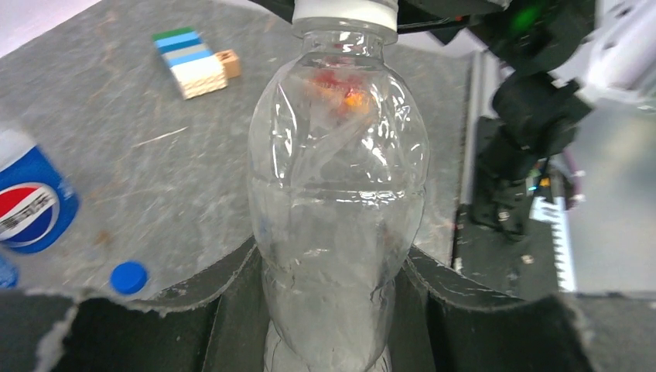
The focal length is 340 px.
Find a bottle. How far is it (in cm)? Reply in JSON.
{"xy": [338, 139], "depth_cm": 8.6}
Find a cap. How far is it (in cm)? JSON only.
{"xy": [128, 278], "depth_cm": 31.3}
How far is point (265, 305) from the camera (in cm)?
10.4
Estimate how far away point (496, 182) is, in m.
0.422
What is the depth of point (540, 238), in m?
0.390
